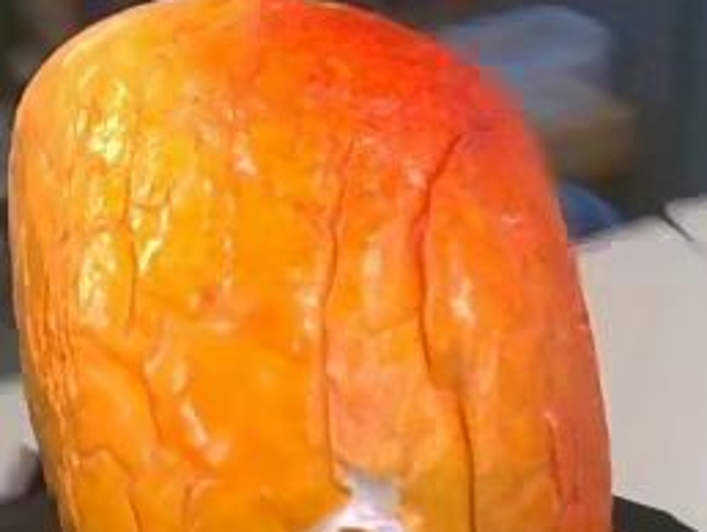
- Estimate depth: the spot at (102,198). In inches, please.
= 3.0
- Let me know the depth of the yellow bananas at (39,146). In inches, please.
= not in view
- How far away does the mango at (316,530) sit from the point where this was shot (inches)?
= 2.5
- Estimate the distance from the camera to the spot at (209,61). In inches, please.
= 3.2
